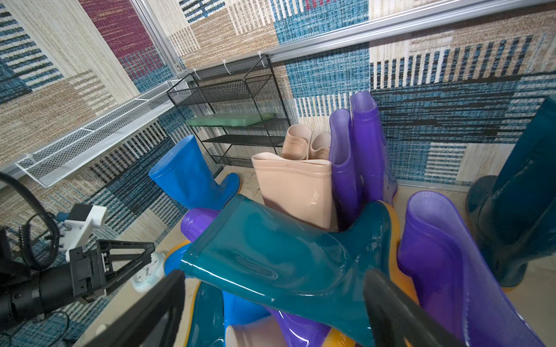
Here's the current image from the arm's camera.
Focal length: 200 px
**Question:** Which of the purple boot located at x=462, y=297 or the beige boot located at x=294, y=182 does not have the other one to its right, from the camera's view?
**Answer:** The purple boot.

**Question:** With x counting up from the image's left edge, would assigning the purple boot located at x=462, y=297's x to the beige boot located at x=294, y=182 by mistake give an x that is too small or too large?
**Answer:** Too large.

